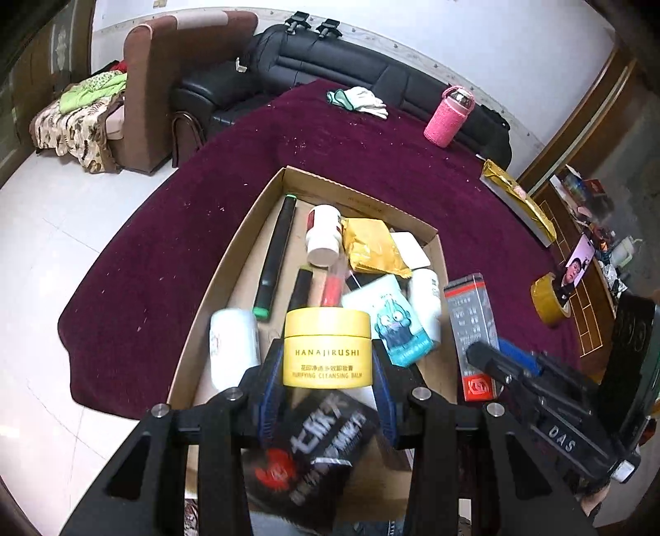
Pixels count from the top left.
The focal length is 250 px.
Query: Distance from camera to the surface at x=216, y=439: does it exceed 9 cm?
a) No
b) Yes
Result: a) No
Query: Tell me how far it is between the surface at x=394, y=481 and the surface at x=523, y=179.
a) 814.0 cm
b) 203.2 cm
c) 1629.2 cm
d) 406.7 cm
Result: b) 203.2 cm
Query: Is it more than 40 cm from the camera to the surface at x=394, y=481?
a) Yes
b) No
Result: b) No
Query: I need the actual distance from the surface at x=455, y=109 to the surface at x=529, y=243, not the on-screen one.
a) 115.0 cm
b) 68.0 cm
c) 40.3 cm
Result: c) 40.3 cm
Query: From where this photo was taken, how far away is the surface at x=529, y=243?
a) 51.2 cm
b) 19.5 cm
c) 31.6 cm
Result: a) 51.2 cm
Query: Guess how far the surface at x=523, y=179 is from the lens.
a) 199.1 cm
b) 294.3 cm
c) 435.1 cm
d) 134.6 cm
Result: d) 134.6 cm
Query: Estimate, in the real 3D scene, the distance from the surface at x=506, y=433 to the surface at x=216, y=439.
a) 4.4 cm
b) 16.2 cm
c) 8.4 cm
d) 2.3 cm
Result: c) 8.4 cm
